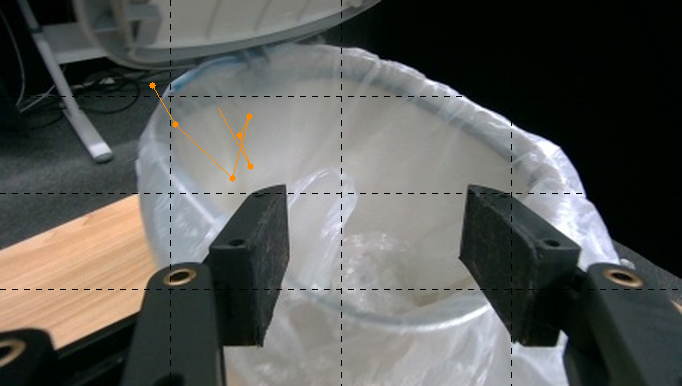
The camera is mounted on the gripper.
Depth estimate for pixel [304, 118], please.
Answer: The depth is 272 mm.
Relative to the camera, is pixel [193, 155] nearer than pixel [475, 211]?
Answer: No
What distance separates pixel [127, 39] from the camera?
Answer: I'd estimate 142 mm.
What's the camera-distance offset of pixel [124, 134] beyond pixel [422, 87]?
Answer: Around 1275 mm deeper.
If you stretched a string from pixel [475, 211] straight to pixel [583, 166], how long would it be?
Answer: About 1320 mm.
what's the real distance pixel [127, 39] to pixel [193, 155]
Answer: I get 80 mm.
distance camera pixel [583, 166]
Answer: Pixel [583, 166] sits about 1164 mm away.
